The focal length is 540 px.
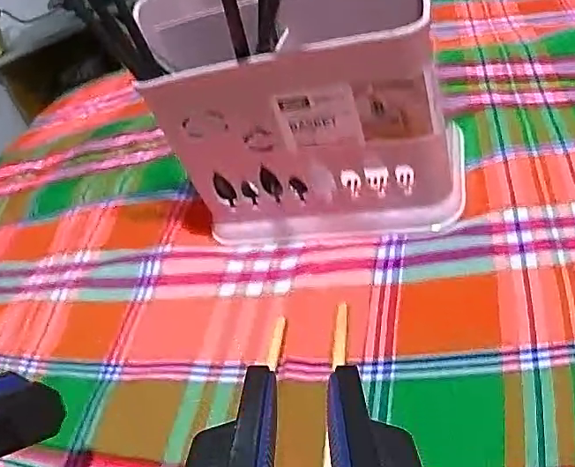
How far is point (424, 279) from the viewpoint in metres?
0.24

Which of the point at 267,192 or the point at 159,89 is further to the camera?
the point at 267,192

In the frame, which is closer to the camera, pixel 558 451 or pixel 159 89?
pixel 558 451

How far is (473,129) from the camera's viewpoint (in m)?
0.32

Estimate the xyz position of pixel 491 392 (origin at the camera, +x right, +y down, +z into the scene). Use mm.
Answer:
(78, 61, 191)

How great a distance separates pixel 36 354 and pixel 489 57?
37.1 cm

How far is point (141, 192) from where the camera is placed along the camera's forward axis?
0.38 meters

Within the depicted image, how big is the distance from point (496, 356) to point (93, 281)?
23.7cm

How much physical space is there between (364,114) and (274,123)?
43 mm

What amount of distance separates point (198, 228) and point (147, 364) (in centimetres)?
10.0

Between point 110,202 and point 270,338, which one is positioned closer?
point 270,338

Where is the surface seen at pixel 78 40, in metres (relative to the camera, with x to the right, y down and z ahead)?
(-0.612, -0.570, 1.442)

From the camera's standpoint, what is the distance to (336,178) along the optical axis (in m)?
0.27

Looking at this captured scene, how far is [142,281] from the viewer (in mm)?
307

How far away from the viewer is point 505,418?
0.18 metres

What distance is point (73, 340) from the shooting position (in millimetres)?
291

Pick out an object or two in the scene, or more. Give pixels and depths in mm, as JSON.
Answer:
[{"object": "pink utensil holder", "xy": [319, 115], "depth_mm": 241}]

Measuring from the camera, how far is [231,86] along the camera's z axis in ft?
0.78
